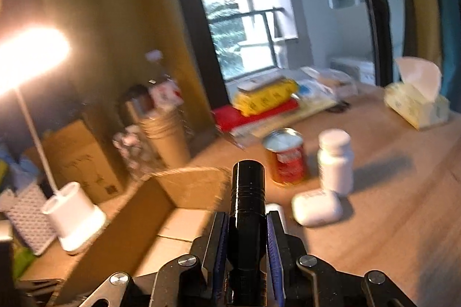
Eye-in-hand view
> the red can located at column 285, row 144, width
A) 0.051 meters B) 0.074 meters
A)
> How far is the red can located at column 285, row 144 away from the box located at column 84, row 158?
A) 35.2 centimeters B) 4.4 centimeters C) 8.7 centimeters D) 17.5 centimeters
A)
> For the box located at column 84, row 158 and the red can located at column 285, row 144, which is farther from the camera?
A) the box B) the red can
A)
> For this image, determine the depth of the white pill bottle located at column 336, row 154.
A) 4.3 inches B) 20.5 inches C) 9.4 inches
C)
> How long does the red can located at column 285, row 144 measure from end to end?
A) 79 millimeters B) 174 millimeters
A)
